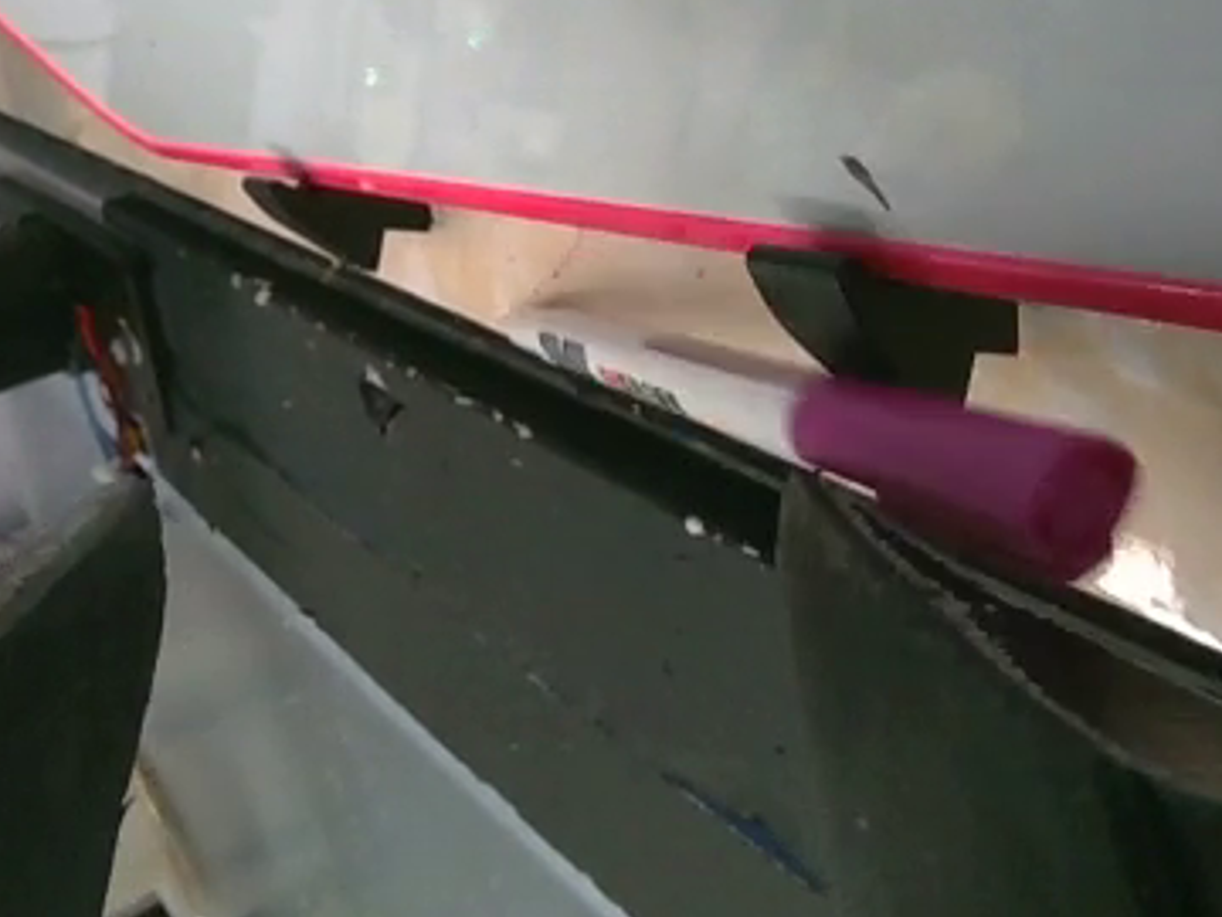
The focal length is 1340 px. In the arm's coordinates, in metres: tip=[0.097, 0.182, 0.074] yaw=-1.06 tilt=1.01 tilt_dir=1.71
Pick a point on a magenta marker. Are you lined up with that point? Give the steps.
Magenta marker: pixel (1026, 490)
Spot straight below the gripper: (888, 320)
Gap right in the image ~ 0.046 m
Gap up in the image ~ 0.019 m (measured in the arm's xy plane; from this camera angle, the point appears below the landing spot)
Image right, in the arm's axes = (cos(yaw), sin(yaw)) = (cos(-1.06), sin(-1.06)) = (0.489, -0.872)
Image up, in the arm's axes = (-sin(yaw), cos(yaw)) = (0.872, 0.489)
Move = gap right * image right + gap up * image up = 0.046 * (0.489, -0.872) + 0.019 * (0.872, 0.489) = (0.039, -0.031) m
Goal = tip + move = (0.097, 0.182) + (0.039, -0.031) = (0.136, 0.151) m
Length of the move = sqrt(0.039**2 + (-0.031)**2) = 0.050 m
Lined up (within 0.02 m)? 0.050 >= 0.02, so no
